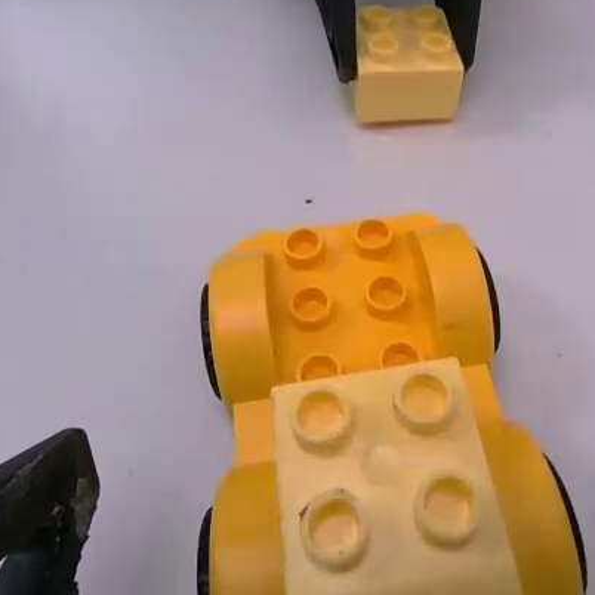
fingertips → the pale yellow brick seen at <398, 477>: 1 cm.
